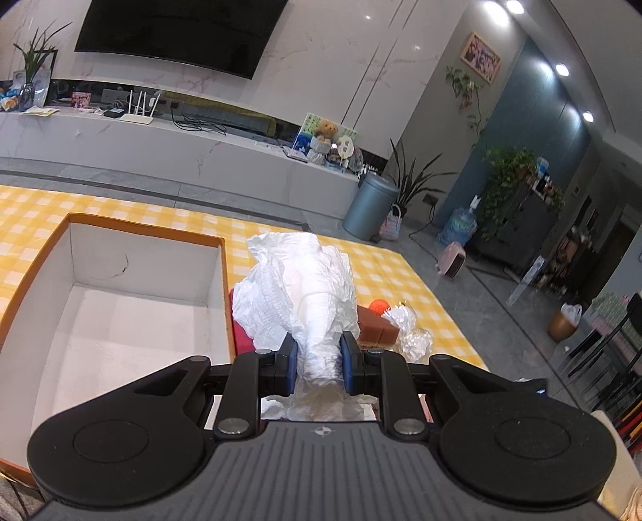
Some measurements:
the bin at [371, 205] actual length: 42.7 cm.
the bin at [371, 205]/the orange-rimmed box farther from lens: The bin.
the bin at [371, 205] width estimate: 24.0 cm.
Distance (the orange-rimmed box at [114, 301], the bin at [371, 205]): 170.8 cm.
